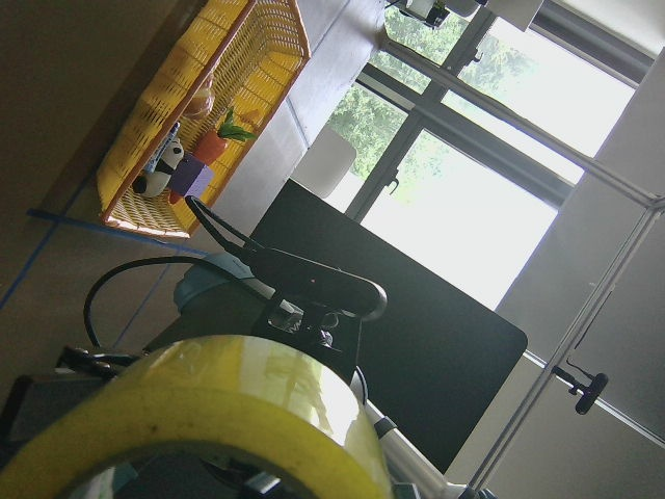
<question>What is the distance between the camera and the surface at (360,18)? A rough figure will do.</question>
<answer>Maybe 119 cm.</answer>
<question>Which is nearer to the camera, would you say: the surface at (14,125) or the surface at (15,321)?</question>
<answer>The surface at (14,125) is closer to the camera.</answer>
<question>Would the surface at (134,392) be more than 9 cm from the camera in this shot? Write 1 for yes and 0 for no.</question>
<answer>1</answer>
<question>I want the one farther from the camera, the surface at (525,414) or the surface at (68,246).</question>
<answer>My answer is the surface at (525,414).</answer>
<question>Tell me the distance from the viewpoint to the surface at (121,99). A rough figure will do.</question>
<answer>Around 60 cm.</answer>
